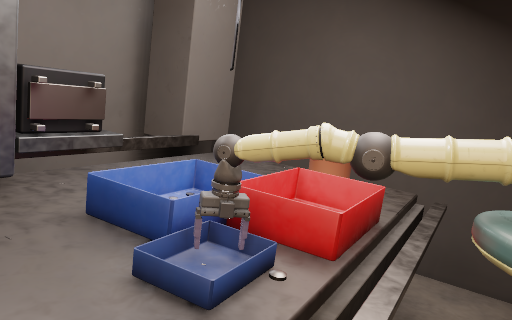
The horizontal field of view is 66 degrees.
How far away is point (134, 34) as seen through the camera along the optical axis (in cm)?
272.3

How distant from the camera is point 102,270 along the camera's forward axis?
0.81 meters

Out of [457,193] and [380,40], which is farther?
[380,40]

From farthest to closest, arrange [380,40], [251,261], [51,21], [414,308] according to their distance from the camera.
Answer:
[380,40] → [414,308] → [51,21] → [251,261]

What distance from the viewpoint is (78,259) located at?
0.84 m

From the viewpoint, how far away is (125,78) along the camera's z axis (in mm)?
2730

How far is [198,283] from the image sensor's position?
716mm

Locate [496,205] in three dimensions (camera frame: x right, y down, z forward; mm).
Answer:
(1579, 299, 2604)

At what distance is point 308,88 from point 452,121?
42.90 inches

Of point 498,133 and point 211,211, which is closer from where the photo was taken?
point 211,211

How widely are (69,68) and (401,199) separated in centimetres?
199.5

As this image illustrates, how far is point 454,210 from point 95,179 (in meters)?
2.47

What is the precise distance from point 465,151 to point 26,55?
2215 millimetres

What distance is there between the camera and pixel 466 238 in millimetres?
2710

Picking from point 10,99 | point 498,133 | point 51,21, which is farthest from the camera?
point 498,133

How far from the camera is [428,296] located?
2.56 m

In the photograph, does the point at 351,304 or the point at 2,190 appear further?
the point at 2,190

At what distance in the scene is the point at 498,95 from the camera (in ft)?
8.37

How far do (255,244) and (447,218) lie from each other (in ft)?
7.40

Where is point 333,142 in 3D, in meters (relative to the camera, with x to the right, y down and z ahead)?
(0.155, -0.035, 0.796)

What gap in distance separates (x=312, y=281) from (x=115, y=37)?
2.28m

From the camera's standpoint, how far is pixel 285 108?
10.894 feet

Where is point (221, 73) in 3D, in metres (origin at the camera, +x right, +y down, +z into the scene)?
(-0.241, -0.605, 2.775)
